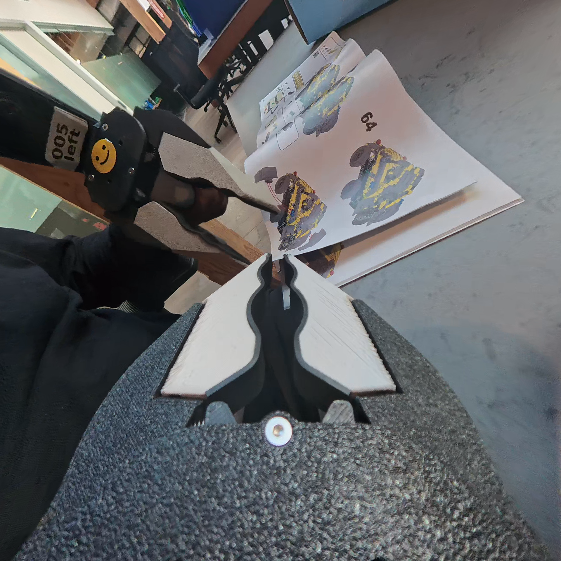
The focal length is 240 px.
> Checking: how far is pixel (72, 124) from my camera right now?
16.6 centimetres
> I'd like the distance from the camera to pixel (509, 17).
14.6 centimetres
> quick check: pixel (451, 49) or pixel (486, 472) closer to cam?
pixel (486, 472)
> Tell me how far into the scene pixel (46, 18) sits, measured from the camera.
379.8 centimetres
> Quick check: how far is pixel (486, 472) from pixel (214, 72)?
72.9 centimetres
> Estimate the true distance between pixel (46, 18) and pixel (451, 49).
669.8 centimetres
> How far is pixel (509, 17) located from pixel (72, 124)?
29.3 centimetres
